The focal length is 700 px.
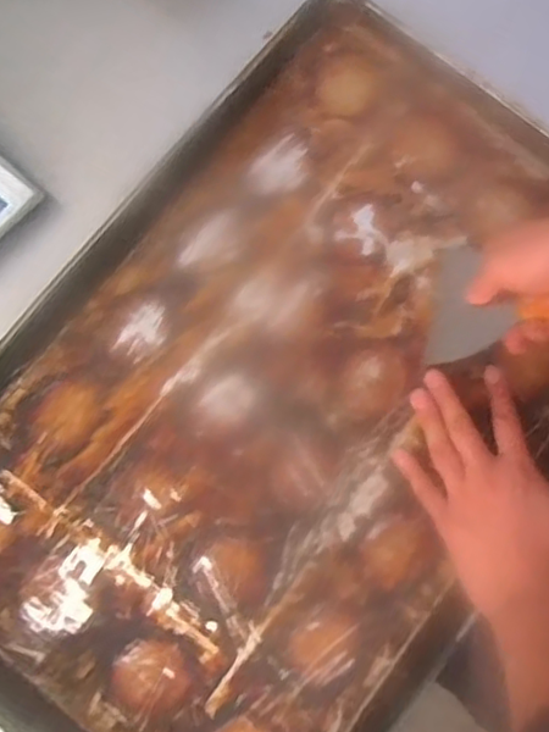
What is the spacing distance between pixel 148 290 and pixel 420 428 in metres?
0.257

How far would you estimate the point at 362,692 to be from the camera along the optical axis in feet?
1.992

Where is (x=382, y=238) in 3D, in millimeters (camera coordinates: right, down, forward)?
(93, -111, 593)

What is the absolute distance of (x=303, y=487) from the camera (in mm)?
601

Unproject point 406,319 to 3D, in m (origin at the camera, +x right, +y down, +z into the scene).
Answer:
(0.113, -0.041, 0.591)

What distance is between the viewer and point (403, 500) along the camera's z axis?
0.592 meters

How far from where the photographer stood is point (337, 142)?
60.0 cm

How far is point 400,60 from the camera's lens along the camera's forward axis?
58.4cm

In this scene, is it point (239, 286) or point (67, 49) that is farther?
point (67, 49)

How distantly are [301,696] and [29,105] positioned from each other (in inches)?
23.32

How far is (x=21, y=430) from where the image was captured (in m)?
0.638

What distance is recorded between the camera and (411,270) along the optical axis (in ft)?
1.940

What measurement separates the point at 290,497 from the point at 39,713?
0.747 ft

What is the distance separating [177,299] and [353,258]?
152 mm

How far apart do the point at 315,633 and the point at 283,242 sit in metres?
0.310

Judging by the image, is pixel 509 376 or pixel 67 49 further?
pixel 67 49

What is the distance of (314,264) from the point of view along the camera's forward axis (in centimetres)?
58.5

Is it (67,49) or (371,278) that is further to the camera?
(67,49)

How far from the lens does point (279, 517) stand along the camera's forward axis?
60.8 cm

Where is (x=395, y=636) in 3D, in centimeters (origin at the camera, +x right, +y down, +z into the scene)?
(10.1, 20.7, 60.5)

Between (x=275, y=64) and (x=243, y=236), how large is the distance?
15.3 cm
